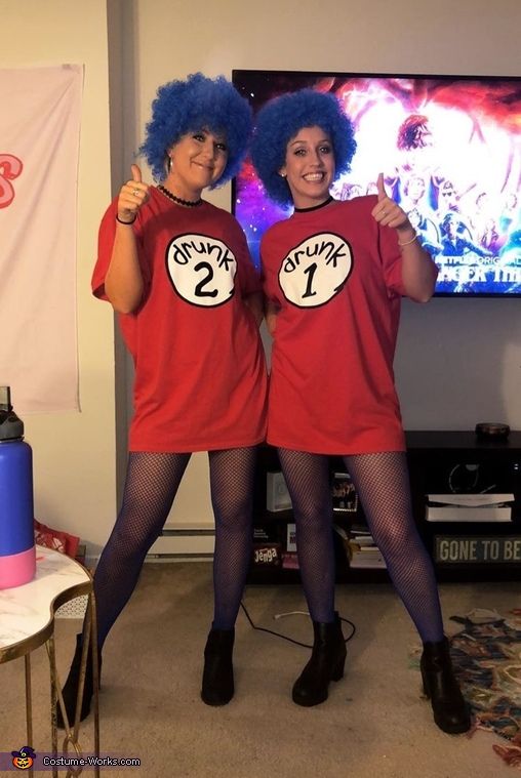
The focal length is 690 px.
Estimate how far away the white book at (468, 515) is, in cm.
226.8
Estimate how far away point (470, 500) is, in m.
2.266
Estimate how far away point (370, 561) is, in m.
2.281
